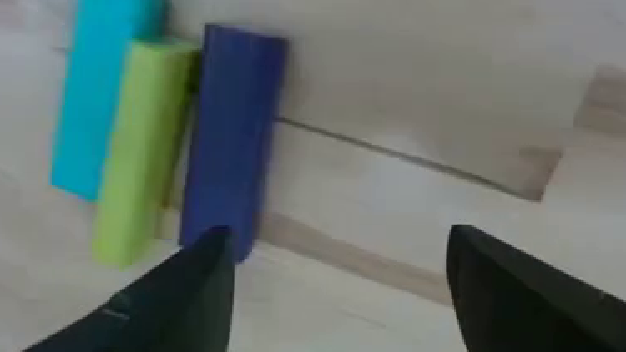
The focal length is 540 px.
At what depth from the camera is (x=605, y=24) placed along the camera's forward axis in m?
0.148

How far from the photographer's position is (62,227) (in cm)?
21.2

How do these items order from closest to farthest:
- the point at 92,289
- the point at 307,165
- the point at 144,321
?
the point at 144,321, the point at 307,165, the point at 92,289

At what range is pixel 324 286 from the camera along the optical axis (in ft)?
0.632

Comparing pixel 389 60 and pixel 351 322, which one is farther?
pixel 351 322

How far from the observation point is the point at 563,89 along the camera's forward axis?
0.155 m

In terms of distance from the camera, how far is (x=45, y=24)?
0.186 metres

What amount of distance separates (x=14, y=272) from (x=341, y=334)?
0.455 ft

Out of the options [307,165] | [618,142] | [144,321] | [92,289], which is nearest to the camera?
[144,321]

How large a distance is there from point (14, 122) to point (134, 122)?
0.069m

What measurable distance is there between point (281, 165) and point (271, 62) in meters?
0.037

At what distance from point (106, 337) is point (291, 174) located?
0.122 m

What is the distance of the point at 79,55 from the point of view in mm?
170

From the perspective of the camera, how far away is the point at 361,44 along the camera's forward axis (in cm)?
16.4

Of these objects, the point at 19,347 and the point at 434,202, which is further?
the point at 19,347

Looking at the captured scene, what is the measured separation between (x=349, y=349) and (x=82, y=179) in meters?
0.112

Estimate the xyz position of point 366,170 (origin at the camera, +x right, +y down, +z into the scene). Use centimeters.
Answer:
(1.7, -0.2, 17.6)

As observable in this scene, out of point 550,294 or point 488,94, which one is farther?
point 488,94

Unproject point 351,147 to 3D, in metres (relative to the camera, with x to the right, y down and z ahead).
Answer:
(0.012, -0.009, 0.175)

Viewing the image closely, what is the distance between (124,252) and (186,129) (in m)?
0.046

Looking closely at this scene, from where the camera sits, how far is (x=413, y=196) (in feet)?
0.574

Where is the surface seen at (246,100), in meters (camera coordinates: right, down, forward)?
(-0.020, -0.023, 0.164)

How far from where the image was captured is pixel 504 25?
15.4cm
